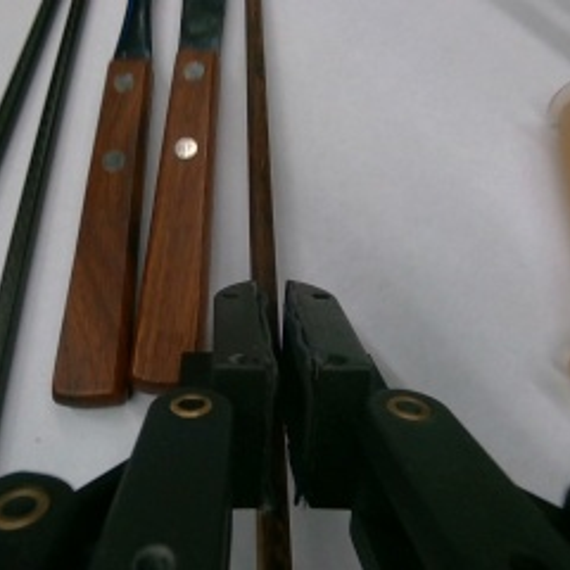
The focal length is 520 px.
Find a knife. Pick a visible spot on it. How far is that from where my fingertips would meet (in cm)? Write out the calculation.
Where the fingertips would meet: at (258, 315), depth ≈ 11.2 cm
Knife: at (174, 279), depth ≈ 11.7 cm
Ahead = object depth - fingertip depth = 11.7 - 11.2 = 0.5 cm
Right of the fingertips ≈ -1.9 cm
Down from the fingertips ≈ -0.8 cm
Distance = sqrt(ahead^2 + right^2 + down^2) = sqrt(0.5^2 + (-1.9)^2 + (-0.8)^2) = 2.1 cm
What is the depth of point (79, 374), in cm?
11.0
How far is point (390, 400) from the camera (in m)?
0.067
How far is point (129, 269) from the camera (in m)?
0.121
